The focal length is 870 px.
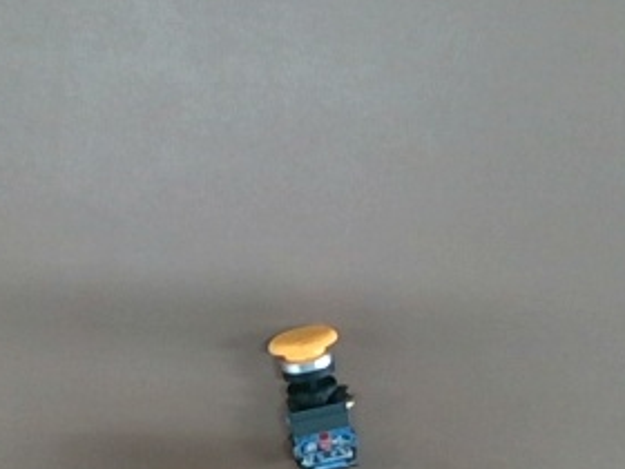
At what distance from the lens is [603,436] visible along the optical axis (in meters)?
0.533

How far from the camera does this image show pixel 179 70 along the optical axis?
0.483m

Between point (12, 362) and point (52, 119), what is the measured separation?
0.141 m

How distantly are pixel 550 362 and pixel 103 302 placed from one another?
0.264 meters

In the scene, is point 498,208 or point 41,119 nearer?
point 41,119

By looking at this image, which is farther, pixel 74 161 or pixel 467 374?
pixel 467 374

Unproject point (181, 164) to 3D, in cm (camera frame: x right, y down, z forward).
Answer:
(-7.4, -3.9, 48.7)

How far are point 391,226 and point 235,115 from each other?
4.25 inches

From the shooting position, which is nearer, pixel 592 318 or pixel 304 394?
pixel 304 394

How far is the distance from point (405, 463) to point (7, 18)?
1.118 feet

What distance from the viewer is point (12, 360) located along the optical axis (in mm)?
482

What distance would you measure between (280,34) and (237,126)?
0.053 meters

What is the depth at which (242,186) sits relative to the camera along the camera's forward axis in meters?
0.493

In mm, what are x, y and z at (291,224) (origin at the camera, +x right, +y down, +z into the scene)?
(-13, -5, 498)

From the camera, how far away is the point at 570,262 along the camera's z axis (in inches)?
20.53

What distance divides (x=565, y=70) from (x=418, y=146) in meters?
0.089

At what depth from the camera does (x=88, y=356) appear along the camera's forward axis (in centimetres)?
48.8

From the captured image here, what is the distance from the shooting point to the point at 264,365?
503mm

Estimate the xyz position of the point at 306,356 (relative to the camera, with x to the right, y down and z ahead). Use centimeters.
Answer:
(-0.4, 6.7, 47.6)

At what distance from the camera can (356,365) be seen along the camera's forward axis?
1.673ft

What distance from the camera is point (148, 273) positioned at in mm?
490
